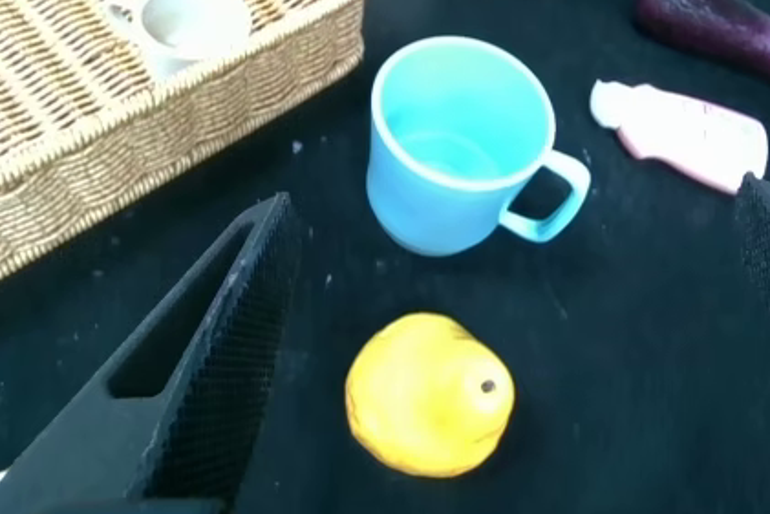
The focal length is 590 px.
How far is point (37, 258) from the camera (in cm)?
27.7
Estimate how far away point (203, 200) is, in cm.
30.8
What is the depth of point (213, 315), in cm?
8.6
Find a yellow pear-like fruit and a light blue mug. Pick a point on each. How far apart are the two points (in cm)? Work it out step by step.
Yellow pear-like fruit: at (428, 383), depth ≈ 23.0 cm
Light blue mug: at (465, 119), depth ≈ 31.3 cm
Difference in the image plane ≈ 11.8 cm
Depth difference = 31.3 − 23.0 = 8.3 cm
Straight-line distance = √(difference in the image plane² + depth difference²) = √(11.8² + 8.3²) = 14.4 cm
